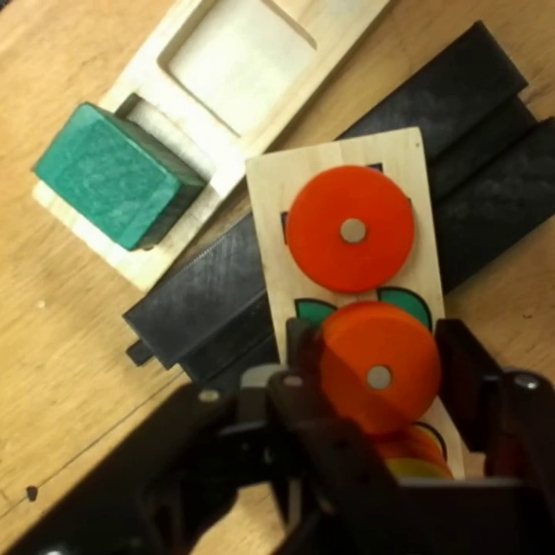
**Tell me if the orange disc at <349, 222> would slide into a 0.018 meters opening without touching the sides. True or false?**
False.

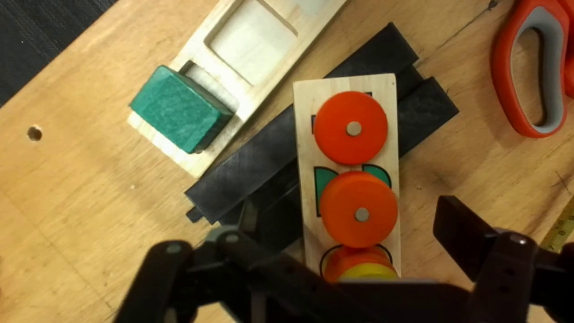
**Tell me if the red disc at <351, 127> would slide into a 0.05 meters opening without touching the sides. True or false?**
True.

